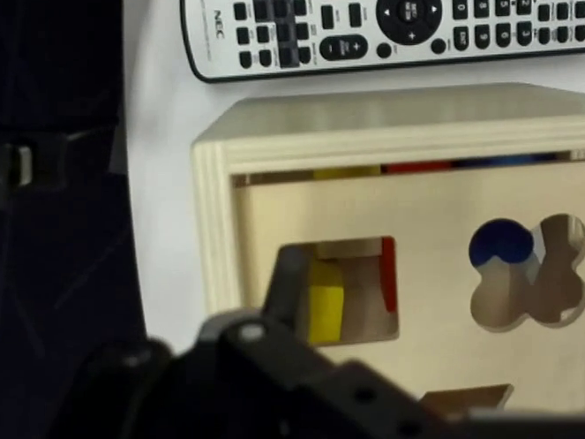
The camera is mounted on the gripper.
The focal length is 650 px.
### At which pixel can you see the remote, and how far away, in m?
[408, 7], 0.28 metres

